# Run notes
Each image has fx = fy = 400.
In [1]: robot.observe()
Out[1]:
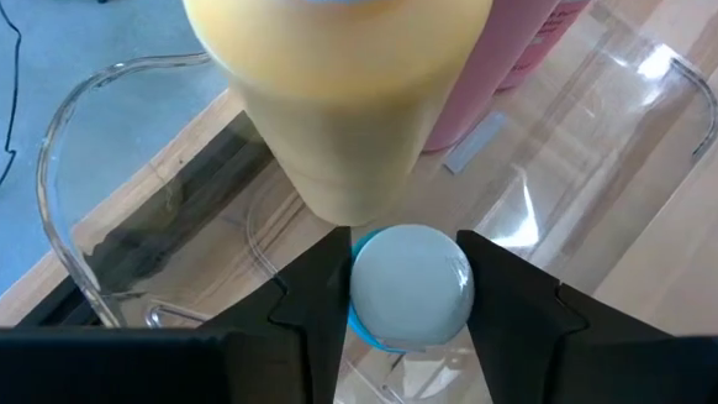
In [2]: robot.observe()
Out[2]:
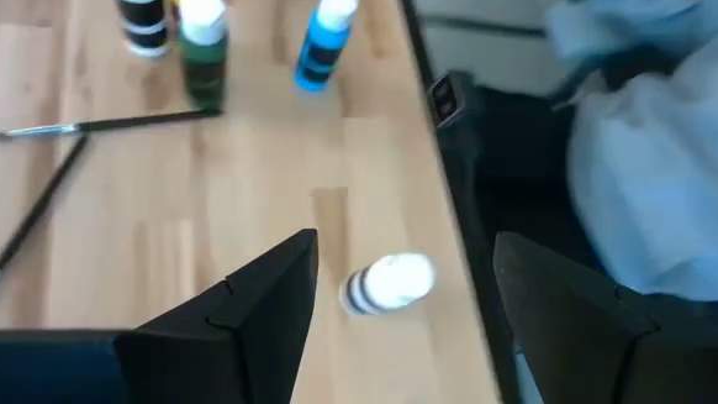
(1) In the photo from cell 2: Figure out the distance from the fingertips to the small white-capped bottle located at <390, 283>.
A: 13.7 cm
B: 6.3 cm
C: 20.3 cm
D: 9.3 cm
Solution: A
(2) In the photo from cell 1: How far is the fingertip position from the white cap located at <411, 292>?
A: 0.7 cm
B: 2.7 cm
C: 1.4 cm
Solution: B
